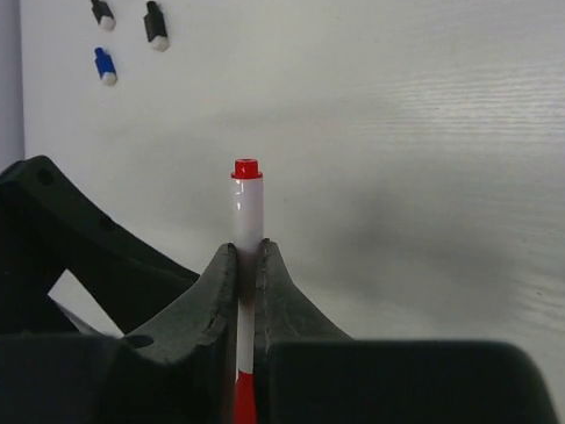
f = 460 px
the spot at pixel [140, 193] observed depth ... 41.4 cm.
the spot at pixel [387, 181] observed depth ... 23.8 cm.
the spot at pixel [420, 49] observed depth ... 21.9 cm.
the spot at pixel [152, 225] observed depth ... 40.3 cm.
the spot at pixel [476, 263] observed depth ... 21.1 cm.
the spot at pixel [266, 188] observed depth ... 30.0 cm.
